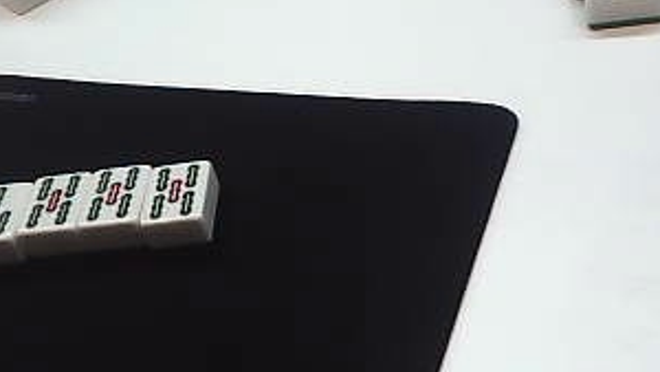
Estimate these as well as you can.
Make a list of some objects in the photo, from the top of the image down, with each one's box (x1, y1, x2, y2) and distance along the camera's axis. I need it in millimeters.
- white mahjong tile: [141, 161, 220, 247], 497 mm
- white mahjong tile: [77, 165, 152, 251], 508 mm
- white mahjong tile: [18, 172, 90, 258], 507 mm

